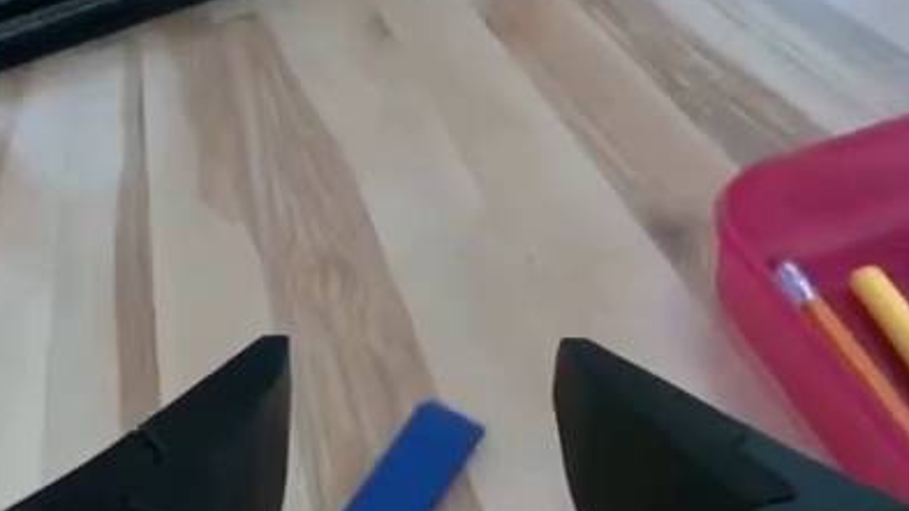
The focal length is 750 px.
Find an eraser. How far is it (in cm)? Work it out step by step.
Position in the image: (410, 482)
Edge pixels: (377, 459), (441, 504)
Span in the image = sqrt((441 - 377)^2 + (504 - 459)^2) = 78 px
Physical span: about 2.3 cm
Depth = focal length * physical span / span in the image = 750 * 2.3 / 78 = 22.1 cm
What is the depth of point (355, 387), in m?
0.247
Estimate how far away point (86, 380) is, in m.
0.277
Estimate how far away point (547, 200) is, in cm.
28.4
